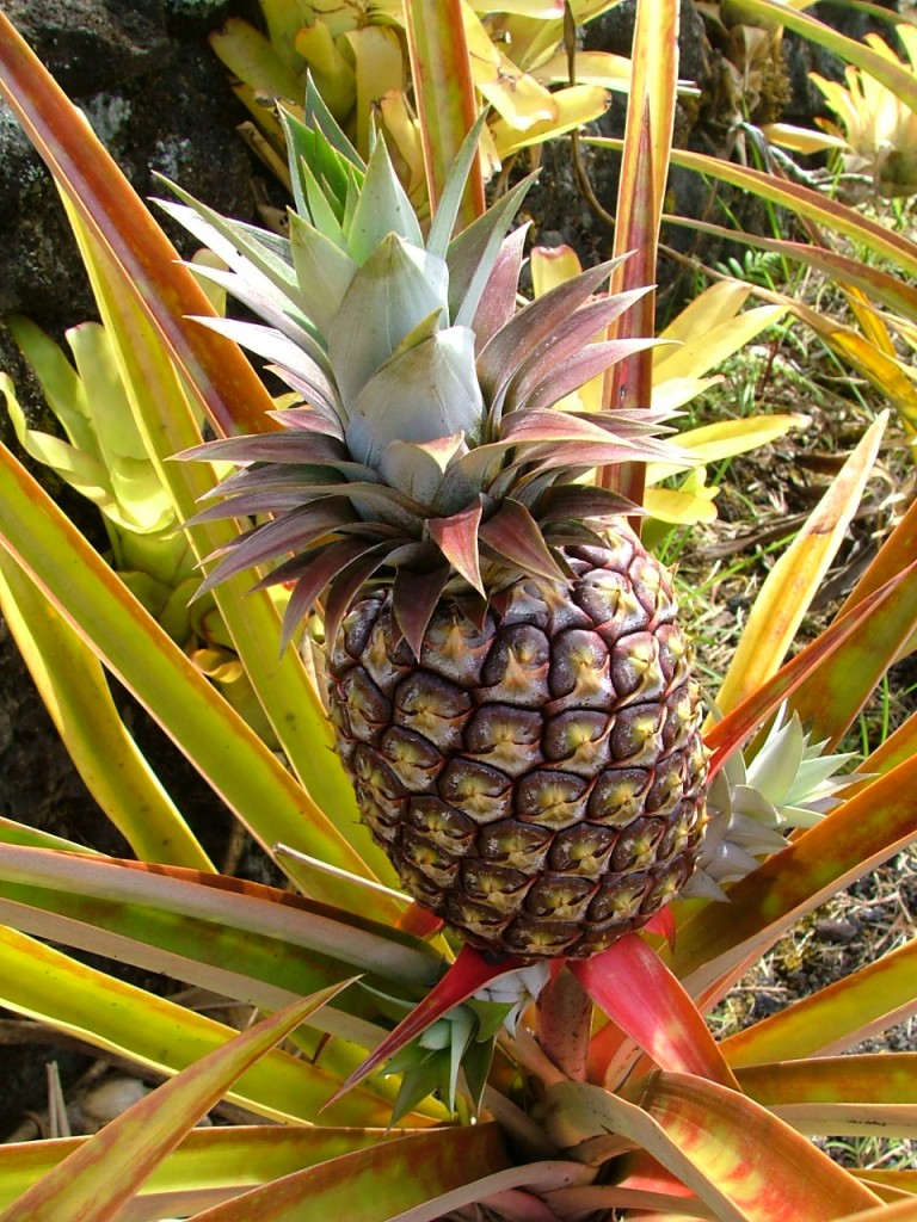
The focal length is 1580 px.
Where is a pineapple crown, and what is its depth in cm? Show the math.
Location: (411, 389)
Edges: (308, 91), (490, 590)
Apparent size = sqrt((490 - 308)**2 + (590 - 91)**2) = 531 px
Actual size ~ 15.4 cm
Depth = focal length * actual size / apparent size = 1580 * 15.4 / 531 = 45.8 cm
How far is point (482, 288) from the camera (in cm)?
46.5
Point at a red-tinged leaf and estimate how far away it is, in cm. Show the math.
Location: (799, 576)
Edges: (722, 711), (886, 415)
Apparent size = sqrt((886 - 722)**2 + (711 - 415)**2) = 338 px
Actual size ~ 13.1 cm
Depth = focal length * actual size / apparent size = 1580 * 13.1 / 338 = 61.2 cm
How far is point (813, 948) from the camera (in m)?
0.771
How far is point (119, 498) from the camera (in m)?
0.693
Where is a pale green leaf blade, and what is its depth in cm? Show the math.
Location: (233, 599)
Edges: (71, 213), (364, 872)
Apparent size = sqrt((364 - 71)**2 + (872 - 213)**2) = 721 px
Actual size ~ 27.0 cm
Depth = focal length * actual size / apparent size = 1580 * 27.0 / 721 = 59.2 cm
